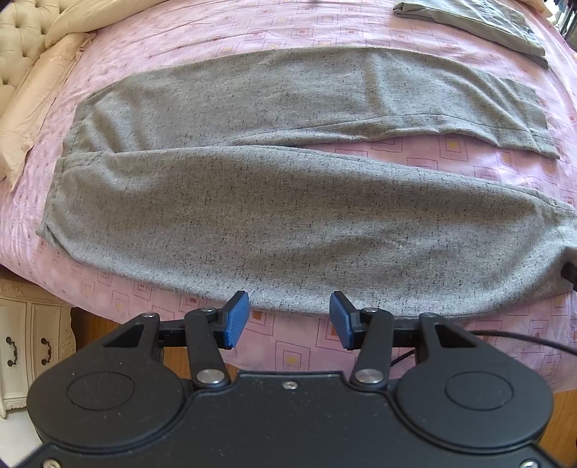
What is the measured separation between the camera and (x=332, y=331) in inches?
9.61

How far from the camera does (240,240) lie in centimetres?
28.1

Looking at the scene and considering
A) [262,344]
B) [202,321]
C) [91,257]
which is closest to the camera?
[202,321]

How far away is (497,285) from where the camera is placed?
20.5 cm

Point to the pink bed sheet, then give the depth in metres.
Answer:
[324, 347], 0.246 metres

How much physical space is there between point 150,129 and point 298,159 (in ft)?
0.808

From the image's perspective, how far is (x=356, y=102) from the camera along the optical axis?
0.289 m

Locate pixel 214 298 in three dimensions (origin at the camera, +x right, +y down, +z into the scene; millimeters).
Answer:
(-83, 67, 277)

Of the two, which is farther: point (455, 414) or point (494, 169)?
point (494, 169)

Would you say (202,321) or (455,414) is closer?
(455,414)

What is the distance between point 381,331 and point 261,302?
0.190 metres

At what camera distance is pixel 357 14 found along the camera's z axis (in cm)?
34.0

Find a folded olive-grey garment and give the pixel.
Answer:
[479,25]

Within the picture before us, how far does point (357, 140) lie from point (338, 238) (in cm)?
11.4

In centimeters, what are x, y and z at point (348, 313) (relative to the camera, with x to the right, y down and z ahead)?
(2.5, 3.3, 11.1)

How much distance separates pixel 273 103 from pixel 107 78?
1.545ft

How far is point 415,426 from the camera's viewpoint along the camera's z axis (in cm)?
4.2

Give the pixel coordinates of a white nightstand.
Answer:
(32, 338)

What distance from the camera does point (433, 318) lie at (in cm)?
9.0

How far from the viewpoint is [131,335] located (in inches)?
3.19
